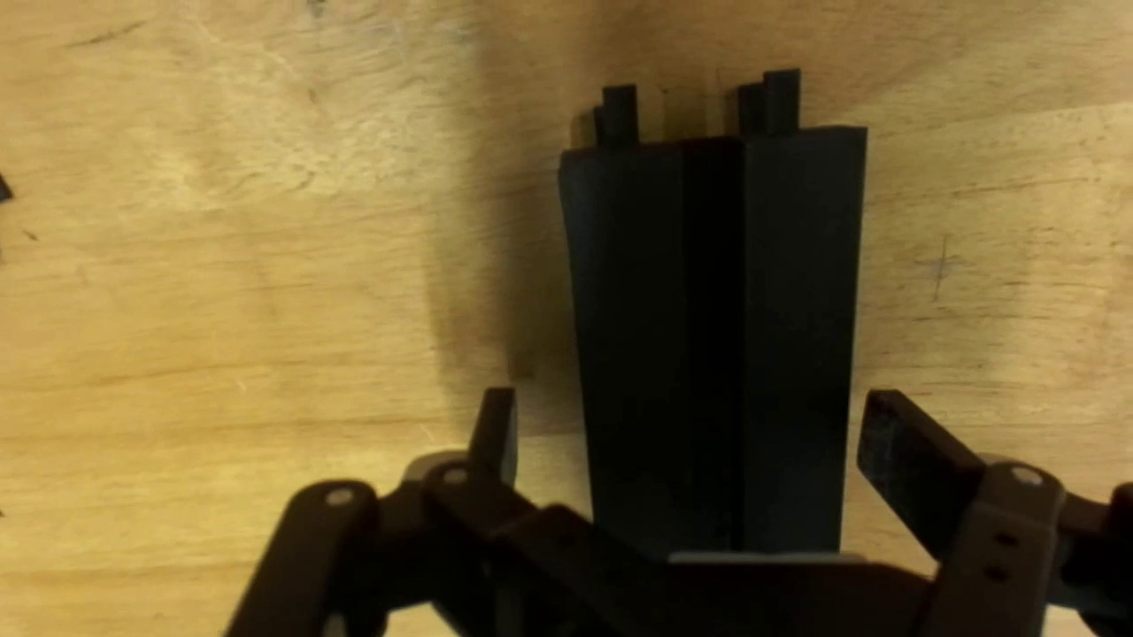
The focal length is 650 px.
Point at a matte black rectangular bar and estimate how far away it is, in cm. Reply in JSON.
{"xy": [804, 166], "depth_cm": 13.5}
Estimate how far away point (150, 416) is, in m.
0.19
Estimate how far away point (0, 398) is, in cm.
19.2
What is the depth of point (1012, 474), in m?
0.12
